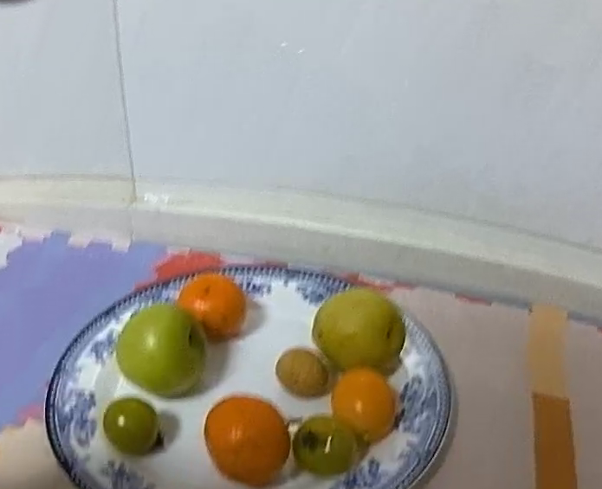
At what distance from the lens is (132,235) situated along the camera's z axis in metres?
0.41

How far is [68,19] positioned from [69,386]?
27.5 cm

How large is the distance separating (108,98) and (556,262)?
33.9 centimetres

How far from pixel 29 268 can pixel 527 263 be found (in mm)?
374

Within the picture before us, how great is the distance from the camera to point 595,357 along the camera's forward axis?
30.7 cm

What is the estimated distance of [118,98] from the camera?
37.8 centimetres

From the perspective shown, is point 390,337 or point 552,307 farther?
point 552,307

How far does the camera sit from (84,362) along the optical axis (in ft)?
0.92

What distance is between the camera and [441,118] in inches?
12.70

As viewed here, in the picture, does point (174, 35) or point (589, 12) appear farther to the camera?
point (174, 35)

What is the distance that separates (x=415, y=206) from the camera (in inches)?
13.94

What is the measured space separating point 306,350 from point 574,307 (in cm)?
19.2

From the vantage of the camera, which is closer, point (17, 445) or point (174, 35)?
point (17, 445)

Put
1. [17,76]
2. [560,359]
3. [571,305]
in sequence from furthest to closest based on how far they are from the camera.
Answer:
[17,76] > [571,305] > [560,359]

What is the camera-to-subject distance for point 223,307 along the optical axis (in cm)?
29.9

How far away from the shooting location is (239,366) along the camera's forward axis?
0.955 ft

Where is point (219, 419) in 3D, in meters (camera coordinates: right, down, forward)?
(-0.034, 0.072, 0.211)

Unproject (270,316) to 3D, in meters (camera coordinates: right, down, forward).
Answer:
(-0.019, 0.045, 0.332)

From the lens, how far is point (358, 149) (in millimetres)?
348

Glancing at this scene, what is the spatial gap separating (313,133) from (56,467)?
0.838 feet

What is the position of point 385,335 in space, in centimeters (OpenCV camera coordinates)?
(4.3, 4.6, 26.8)

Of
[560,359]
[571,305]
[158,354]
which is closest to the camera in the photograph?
[158,354]

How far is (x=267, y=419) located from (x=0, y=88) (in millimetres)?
378
